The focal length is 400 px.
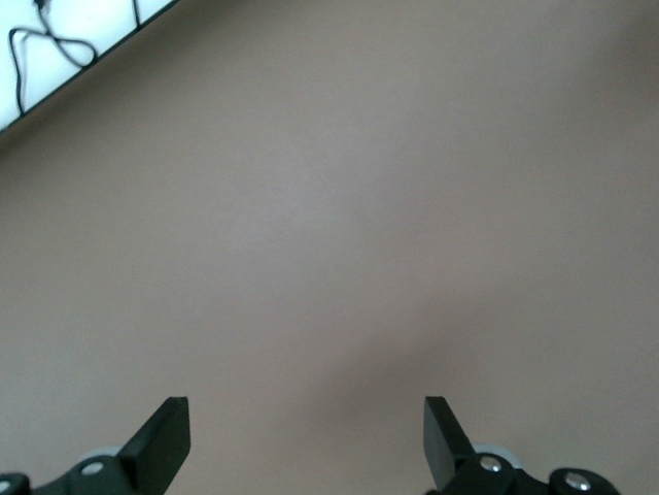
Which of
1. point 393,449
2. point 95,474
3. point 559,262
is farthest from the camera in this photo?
point 393,449

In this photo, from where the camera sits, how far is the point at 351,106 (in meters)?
0.525

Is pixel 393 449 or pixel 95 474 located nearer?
pixel 95 474

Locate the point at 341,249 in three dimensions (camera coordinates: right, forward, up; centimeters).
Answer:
(1.1, 51.9, 0.4)

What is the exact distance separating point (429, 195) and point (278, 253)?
0.210 metres

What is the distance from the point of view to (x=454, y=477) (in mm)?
102

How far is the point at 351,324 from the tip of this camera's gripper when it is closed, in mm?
354

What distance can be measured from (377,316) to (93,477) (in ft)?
1.415

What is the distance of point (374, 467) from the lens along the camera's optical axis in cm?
94.4

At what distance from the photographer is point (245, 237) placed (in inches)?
20.70

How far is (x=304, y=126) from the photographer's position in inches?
20.80

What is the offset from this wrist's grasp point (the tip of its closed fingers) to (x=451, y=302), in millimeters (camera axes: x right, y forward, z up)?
(161, 343, -2)

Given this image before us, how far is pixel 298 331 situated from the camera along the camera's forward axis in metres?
0.520

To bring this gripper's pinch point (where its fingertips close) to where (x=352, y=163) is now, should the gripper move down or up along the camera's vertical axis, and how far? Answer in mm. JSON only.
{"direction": "up", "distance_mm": 178}

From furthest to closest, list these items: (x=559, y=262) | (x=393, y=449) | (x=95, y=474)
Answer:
(x=393, y=449), (x=559, y=262), (x=95, y=474)

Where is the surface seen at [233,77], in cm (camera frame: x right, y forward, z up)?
(-13.4, 53.4, 23.4)

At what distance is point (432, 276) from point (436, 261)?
0.020 meters

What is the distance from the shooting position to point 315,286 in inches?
20.47

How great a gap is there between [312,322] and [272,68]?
34.1 cm

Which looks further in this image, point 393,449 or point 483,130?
point 393,449

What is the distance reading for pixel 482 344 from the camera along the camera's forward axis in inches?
19.89

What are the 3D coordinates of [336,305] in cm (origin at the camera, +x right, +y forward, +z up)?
(0.5, 51.8, -6.9)

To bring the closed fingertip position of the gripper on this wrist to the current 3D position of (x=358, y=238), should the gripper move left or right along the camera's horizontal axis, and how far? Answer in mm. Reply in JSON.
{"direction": "right", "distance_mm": 44}

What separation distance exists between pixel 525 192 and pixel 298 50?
0.351 metres

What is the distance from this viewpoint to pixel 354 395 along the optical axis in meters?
0.504

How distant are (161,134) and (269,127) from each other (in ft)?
0.490

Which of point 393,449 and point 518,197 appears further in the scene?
point 393,449
